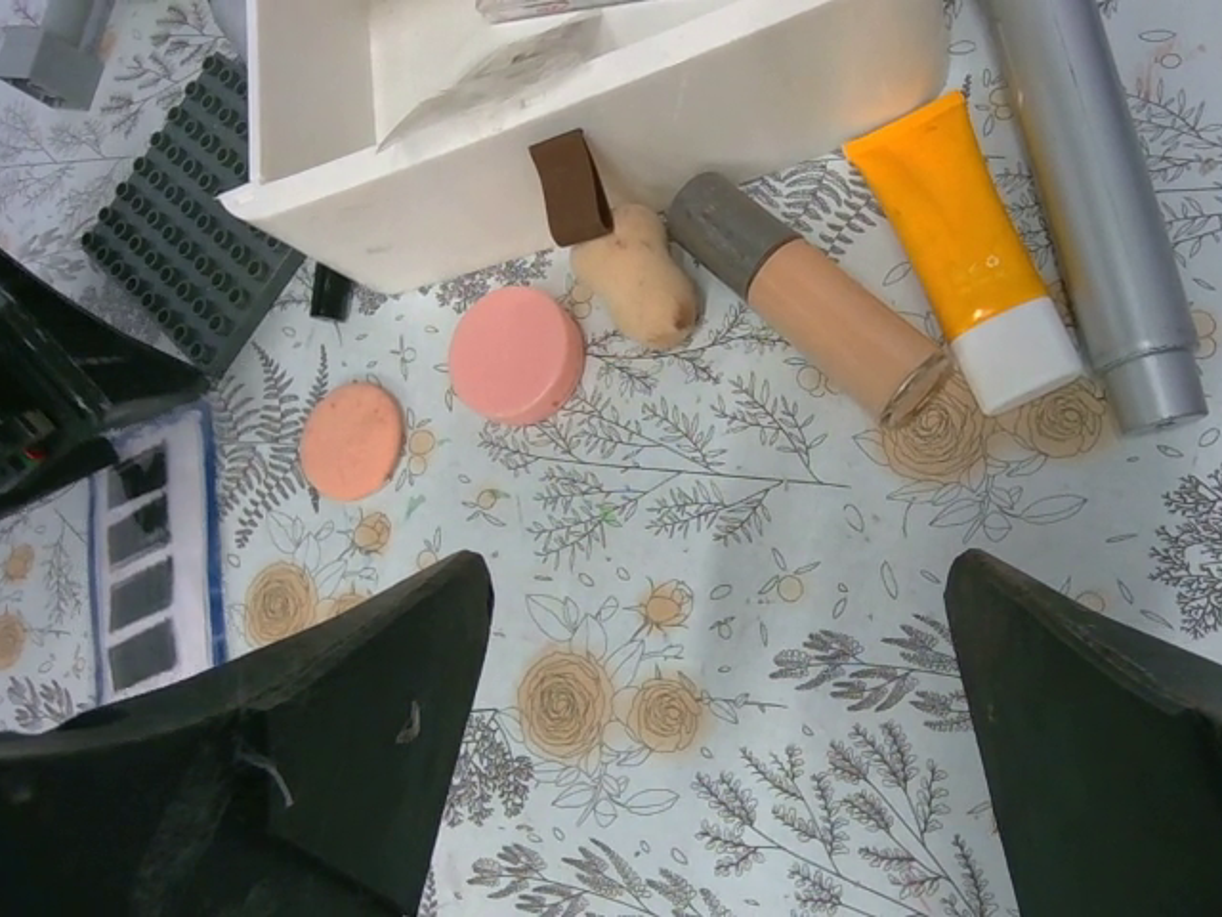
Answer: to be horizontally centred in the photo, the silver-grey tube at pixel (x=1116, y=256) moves left.
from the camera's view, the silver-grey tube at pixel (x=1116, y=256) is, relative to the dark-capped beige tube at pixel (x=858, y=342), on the right.
